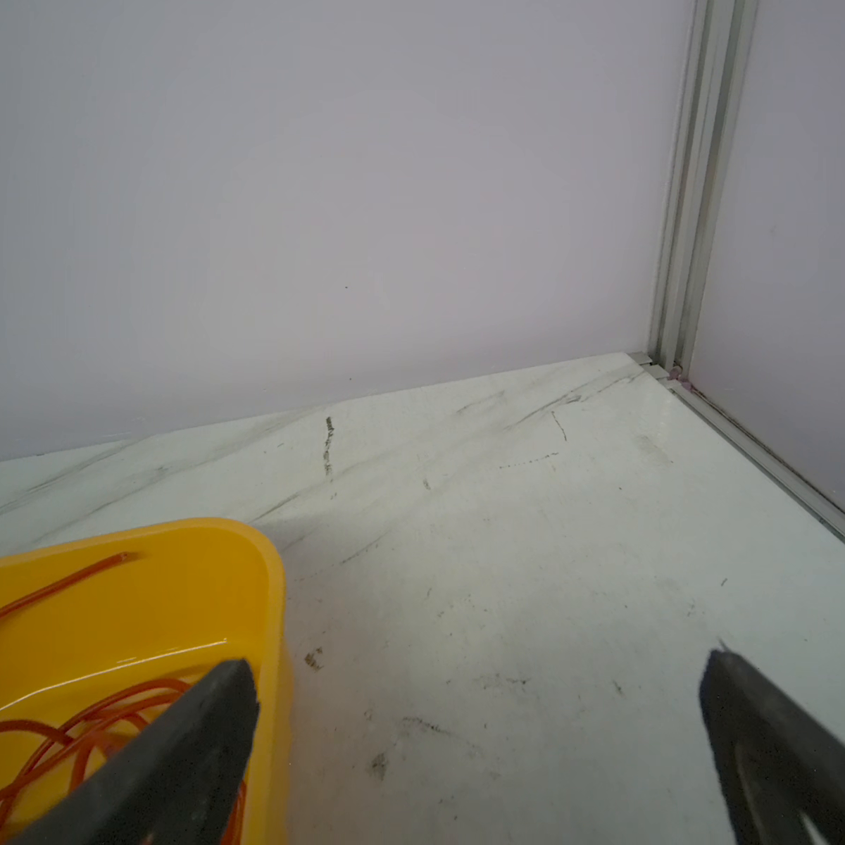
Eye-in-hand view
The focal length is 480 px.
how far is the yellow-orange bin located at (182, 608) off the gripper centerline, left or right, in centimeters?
12.6 cm left
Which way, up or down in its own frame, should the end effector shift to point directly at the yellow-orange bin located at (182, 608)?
down
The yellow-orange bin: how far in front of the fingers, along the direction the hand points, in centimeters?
roughly 9.0 cm
